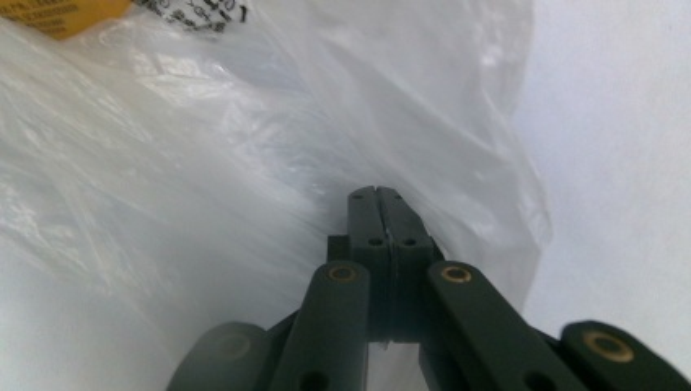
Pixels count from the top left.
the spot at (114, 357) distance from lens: 0.095 m
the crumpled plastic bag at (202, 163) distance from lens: 0.093 m
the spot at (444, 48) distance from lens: 0.130 m
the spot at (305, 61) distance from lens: 0.103 m
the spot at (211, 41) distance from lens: 0.094 m
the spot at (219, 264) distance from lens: 0.090 m
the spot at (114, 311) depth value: 0.097 m
